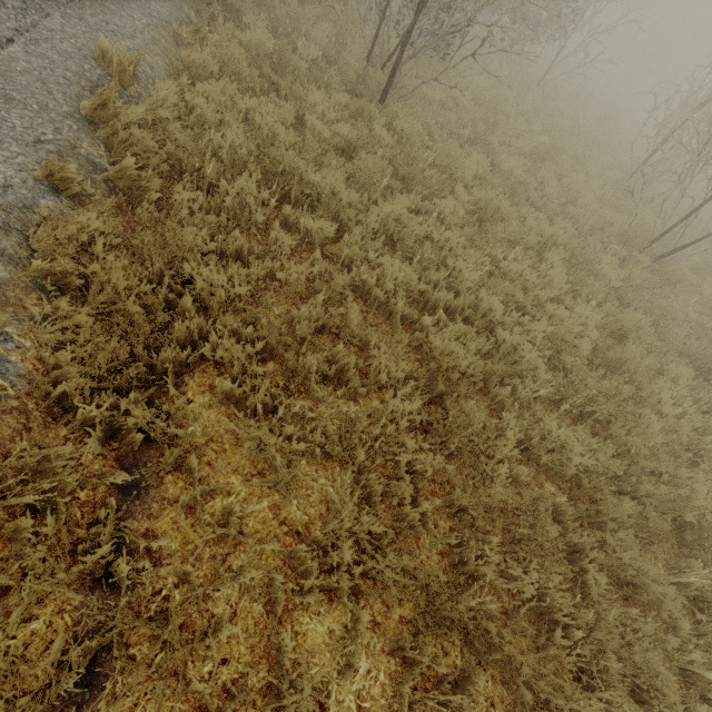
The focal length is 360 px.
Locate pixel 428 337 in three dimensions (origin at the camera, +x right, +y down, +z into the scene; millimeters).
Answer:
(821, -207, 4012)

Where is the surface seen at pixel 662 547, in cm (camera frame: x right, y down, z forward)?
(329, 206, 382)

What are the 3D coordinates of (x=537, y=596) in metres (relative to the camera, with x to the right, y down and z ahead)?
(1.57, 2.08, 3.07)

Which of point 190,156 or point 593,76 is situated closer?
point 190,156

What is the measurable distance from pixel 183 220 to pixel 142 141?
0.97m

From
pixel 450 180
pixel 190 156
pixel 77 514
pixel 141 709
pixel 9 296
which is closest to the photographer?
pixel 141 709

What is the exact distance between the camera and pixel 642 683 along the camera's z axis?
289cm

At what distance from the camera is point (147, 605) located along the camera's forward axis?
7.33 feet

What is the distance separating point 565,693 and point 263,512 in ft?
7.94

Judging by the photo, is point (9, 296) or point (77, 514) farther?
point (9, 296)

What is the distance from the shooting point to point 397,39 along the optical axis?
10.6 m

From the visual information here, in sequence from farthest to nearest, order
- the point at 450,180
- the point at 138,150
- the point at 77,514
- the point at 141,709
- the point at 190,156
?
the point at 450,180 > the point at 190,156 > the point at 138,150 > the point at 77,514 > the point at 141,709

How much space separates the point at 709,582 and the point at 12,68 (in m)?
8.59

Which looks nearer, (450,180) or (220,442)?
(220,442)

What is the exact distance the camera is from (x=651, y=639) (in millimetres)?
3004

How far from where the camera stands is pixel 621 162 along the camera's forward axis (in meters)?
13.3

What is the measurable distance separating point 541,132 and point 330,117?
9.17m

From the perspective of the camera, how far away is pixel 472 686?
2.54m

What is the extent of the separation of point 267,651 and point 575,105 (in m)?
25.7

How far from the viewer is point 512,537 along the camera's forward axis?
11.2 ft

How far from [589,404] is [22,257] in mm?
6215

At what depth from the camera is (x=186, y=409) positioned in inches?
109

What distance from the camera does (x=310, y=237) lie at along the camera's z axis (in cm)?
464
